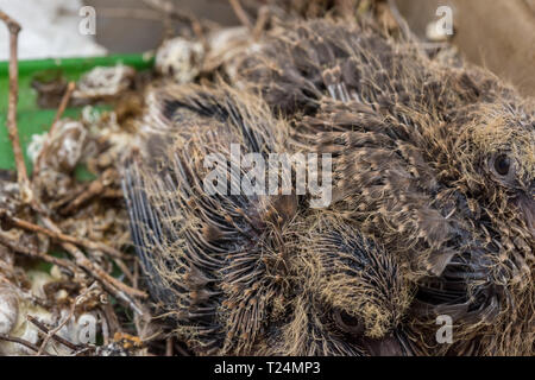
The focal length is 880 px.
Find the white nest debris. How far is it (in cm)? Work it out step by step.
Location: (105, 82)
Endpoints: (74, 93), (134, 73)
Size in pixels = sqrt((134 - 74)**2 + (93 - 73)**2) = 63 px
Actual size ~ 2.4 cm
Distance = focal length * actual size / size in pixels = 880 * 2.4 / 63 = 33.5 cm
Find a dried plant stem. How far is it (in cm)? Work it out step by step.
Location: (54, 126)
Endpoints: (33, 177), (73, 82)
Size in pixels = sqrt((73 - 33)**2 + (177 - 82)**2) = 103 px
Actual size ~ 3.5 cm
Distance = focal length * actual size / size in pixels = 880 * 3.5 / 103 = 29.9 cm
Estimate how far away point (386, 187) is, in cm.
23.1
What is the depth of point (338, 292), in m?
0.230
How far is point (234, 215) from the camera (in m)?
0.239
